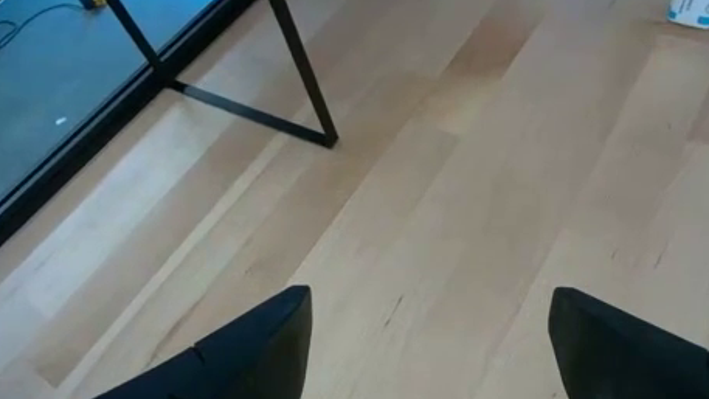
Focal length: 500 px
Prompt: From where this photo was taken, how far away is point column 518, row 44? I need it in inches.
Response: That's 16.5 in.

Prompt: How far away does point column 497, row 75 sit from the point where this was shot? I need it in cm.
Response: The camera is 40.3 cm from point column 497, row 75.

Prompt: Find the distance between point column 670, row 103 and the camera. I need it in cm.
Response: Looks like 34.7 cm.

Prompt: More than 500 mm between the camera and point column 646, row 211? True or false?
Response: False.

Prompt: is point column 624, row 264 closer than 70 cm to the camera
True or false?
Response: True.

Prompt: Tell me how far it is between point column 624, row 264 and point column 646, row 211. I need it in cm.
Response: I get 4.2 cm.

